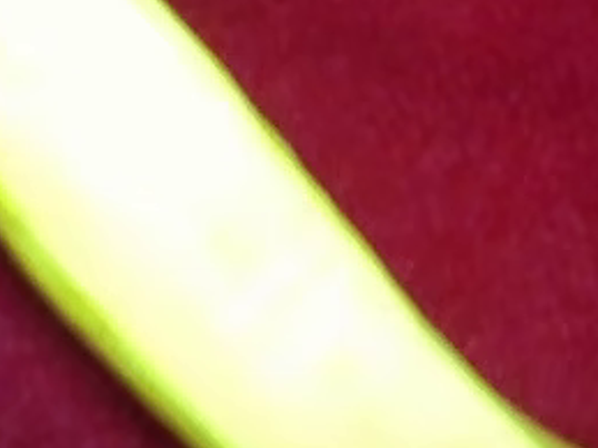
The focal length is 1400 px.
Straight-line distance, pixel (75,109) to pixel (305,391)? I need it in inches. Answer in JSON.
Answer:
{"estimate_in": 1.7}
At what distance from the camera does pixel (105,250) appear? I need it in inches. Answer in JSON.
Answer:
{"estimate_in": 6.2}
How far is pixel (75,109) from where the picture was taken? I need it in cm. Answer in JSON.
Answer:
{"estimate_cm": 15.5}
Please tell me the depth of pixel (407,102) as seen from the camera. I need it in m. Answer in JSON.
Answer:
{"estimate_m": 0.200}
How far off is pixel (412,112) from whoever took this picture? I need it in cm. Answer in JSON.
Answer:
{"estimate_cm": 20.1}
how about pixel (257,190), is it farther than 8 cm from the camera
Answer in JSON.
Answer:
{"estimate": true}
